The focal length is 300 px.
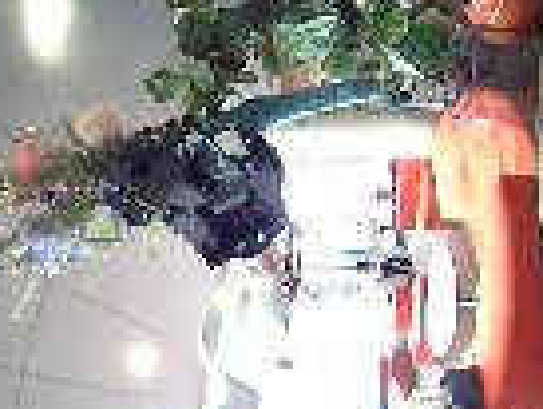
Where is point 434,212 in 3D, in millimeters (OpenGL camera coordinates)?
(1555, -5, -2693)

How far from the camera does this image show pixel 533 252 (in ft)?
2.377

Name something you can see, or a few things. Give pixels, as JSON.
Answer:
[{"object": "bouquet", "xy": [41, 212]}]

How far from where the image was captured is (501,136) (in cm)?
124.7

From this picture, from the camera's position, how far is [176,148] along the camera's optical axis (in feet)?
0.979

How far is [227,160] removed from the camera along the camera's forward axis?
33.6cm

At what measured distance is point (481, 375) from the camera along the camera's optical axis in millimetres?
796

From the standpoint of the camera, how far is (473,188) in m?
1.573

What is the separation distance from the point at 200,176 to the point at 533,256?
38.49 inches

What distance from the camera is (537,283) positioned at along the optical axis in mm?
685

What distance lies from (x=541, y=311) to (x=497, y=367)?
23.5 cm

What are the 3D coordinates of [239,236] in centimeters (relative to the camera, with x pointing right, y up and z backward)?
(-4.6, -4.4, -44.0)

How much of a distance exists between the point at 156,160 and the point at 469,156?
6.260 ft

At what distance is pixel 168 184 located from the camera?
286 millimetres
